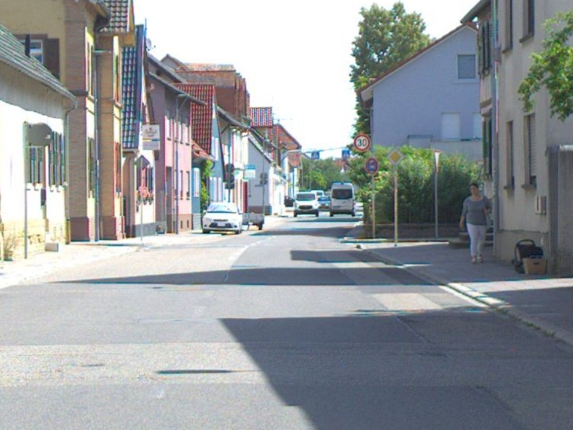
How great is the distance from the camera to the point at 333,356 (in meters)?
22.1

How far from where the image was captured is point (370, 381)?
19836 millimetres

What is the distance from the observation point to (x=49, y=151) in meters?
64.1

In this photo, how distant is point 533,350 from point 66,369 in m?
4.52

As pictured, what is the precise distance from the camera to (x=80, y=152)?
73.8 m

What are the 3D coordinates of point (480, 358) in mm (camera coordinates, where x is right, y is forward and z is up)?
(1655, 22230, -1216)

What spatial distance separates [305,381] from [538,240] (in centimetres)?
3005

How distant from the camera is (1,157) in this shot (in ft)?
176

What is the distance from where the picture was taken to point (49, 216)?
61534mm

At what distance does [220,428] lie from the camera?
1585 centimetres

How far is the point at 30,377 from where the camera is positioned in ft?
66.5

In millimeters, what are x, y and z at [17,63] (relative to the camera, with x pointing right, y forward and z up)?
(-5959, 57148, 3314)

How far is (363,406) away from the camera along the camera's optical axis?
17.7 metres

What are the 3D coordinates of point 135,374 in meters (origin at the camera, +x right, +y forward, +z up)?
(-1.18, 20.22, -1.24)
